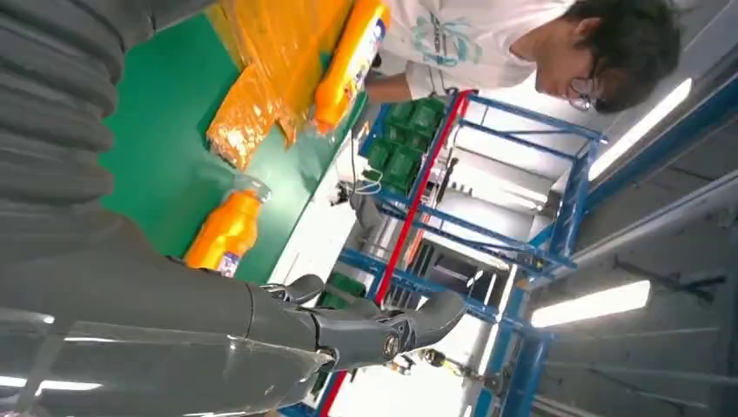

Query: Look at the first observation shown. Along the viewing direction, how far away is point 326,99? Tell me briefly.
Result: Close to 70.3 cm.
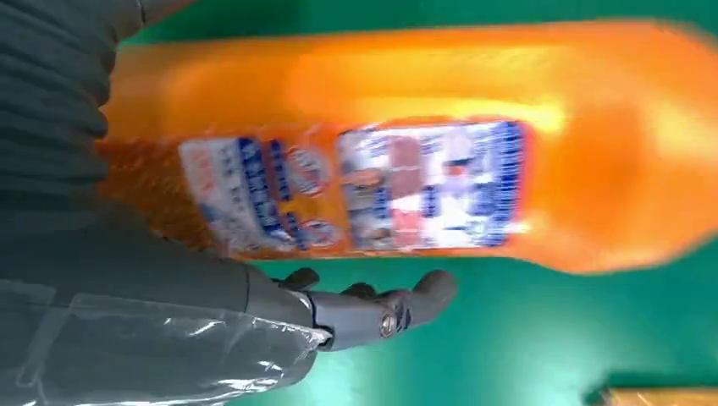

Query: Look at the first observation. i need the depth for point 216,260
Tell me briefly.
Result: Roughly 53.4 cm.
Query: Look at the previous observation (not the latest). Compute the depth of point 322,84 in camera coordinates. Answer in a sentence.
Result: I'd estimate 71.0 cm.
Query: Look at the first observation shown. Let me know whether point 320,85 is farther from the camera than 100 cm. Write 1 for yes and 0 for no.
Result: 0
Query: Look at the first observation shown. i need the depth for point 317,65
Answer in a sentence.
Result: That's 71.4 cm.
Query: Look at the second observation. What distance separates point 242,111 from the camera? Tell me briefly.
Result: Somewhere near 13.5 cm.
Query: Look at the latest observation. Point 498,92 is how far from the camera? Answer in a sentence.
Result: It's 12.7 cm away.
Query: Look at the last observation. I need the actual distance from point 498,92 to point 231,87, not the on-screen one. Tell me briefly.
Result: Looks like 9.6 cm.
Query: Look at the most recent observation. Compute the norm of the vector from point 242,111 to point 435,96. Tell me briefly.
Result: About 7.0 cm, straight-line.
